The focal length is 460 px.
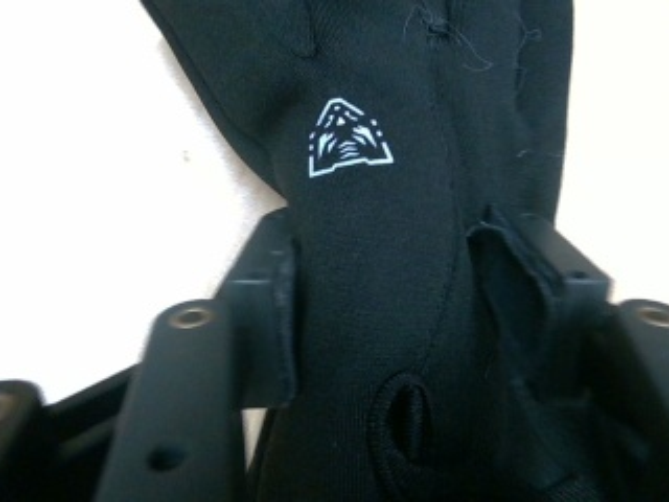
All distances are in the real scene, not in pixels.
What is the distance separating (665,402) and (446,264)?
43 millimetres

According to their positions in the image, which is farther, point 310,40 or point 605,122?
point 605,122

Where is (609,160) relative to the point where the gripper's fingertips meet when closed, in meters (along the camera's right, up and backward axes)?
(0.061, 0.028, -0.015)

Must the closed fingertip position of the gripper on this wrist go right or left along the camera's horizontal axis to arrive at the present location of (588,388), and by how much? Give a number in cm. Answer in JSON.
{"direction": "right", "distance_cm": 2.5}

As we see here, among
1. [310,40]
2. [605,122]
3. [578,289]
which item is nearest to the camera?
[578,289]

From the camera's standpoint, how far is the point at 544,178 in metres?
0.107

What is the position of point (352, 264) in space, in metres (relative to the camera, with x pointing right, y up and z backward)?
(0.004, -0.003, -0.085)

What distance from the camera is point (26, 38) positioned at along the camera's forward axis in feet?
0.397

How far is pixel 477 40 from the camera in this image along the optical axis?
10.4 cm

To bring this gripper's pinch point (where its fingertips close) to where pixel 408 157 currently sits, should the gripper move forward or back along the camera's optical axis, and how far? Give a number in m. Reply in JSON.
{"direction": "back", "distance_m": 0.020}

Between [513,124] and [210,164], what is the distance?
7.5 cm

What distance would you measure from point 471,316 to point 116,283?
80 millimetres

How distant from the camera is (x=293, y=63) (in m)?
0.095

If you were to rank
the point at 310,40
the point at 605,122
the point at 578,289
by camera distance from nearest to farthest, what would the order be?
1. the point at 578,289
2. the point at 310,40
3. the point at 605,122

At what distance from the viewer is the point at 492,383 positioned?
0.088 m

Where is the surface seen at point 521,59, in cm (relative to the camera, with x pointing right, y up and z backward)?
(4.9, 5.0, -11.5)

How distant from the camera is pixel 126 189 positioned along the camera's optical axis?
11.3 cm

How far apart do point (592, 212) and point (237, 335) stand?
0.101 m

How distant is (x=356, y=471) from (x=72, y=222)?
8.5 centimetres

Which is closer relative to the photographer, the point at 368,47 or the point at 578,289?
the point at 578,289

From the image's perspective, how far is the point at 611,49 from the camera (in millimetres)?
136

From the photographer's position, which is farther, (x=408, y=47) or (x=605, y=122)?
(x=605, y=122)

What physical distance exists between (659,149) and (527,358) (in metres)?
0.091

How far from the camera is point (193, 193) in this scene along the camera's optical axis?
0.374ft

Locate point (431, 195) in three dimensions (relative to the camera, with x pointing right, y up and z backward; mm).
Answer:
(20, 11, -90)

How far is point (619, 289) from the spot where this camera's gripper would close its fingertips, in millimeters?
59

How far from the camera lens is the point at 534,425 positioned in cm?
8.1
